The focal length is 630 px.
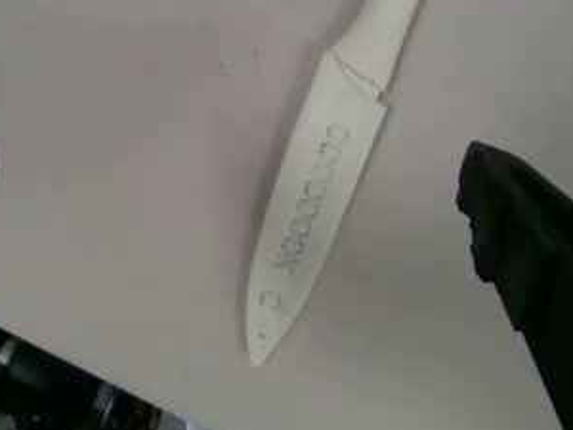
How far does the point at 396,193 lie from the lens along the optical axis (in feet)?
0.73

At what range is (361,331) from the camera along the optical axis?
0.22 m

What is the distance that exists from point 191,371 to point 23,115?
0.11 meters

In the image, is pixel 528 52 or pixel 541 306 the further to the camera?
pixel 528 52

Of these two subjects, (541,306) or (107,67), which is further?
(107,67)

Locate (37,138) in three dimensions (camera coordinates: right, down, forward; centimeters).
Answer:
(-9.3, -2.8, 21.9)

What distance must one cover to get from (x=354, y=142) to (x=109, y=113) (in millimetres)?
88

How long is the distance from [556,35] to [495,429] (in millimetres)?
133

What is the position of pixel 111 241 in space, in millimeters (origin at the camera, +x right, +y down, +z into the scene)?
(-64, 10, 220)

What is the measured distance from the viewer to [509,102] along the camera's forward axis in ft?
0.72

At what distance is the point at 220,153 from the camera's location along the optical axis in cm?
22.1

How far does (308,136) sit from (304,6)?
0.05 metres

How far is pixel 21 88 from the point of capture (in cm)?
21.9

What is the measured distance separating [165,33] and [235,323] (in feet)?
0.35

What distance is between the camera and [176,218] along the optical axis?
0.724ft

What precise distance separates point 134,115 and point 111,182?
26 mm

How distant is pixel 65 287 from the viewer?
21.9 centimetres

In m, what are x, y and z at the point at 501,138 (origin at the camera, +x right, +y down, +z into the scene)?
(0.070, -0.026, 0.219)

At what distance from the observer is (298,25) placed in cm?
22.0

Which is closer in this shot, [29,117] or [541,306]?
[541,306]

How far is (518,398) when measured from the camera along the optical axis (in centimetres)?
22.6
